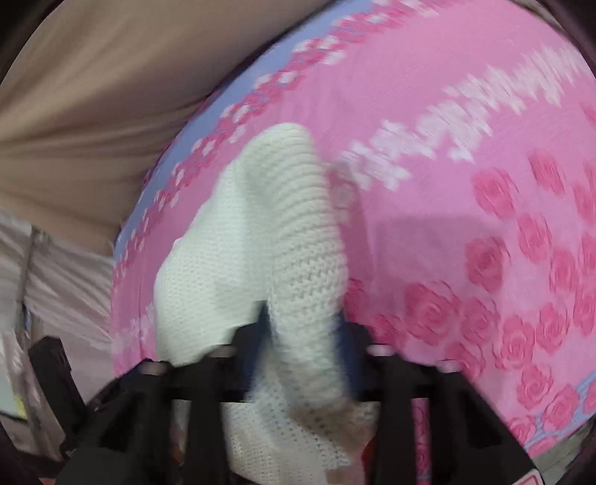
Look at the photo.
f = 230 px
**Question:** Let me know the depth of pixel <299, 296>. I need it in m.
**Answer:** 0.107 metres

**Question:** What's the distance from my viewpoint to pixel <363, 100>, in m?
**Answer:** 0.202 metres

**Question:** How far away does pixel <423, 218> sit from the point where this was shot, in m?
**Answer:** 0.150 metres

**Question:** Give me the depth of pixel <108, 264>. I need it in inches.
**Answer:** 29.9 inches

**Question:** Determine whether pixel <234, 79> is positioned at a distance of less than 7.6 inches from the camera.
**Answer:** No

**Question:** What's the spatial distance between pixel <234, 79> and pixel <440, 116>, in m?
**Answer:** 0.510 metres

